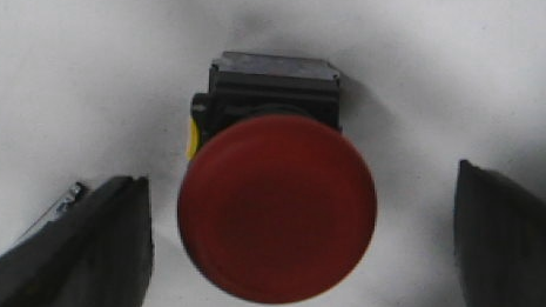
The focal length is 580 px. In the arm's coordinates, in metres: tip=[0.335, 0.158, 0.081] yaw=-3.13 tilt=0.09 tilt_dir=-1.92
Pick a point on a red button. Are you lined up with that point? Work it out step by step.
Red button: pixel (276, 211)
Going straight down, the gripper lands at: (300, 245)
Gap right in the image ≈ -0.005 m
Gap up in the image ≈ 0.010 m
Image right, in the arm's axes = (cos(yaw), sin(yaw)) = (cos(-3.13), sin(-3.13)) = (-1.000, -0.012)
Image up, in the arm's axes = (-sin(yaw), cos(yaw)) = (0.012, -1.000)
Move = gap right × image right + gap up × image up = -0.005 × (-1.000, -0.012) + 0.010 × (0.012, -1.000) = (0.005, -0.010) m
New position = tip + move = (0.335, 0.158) + (0.005, -0.010) = (0.340, 0.148) m
Distance to move = √(0.005² + (-0.010)²) = 0.011 m
Lined up (within 0.02 m)? 0.011 < 0.02, so yes
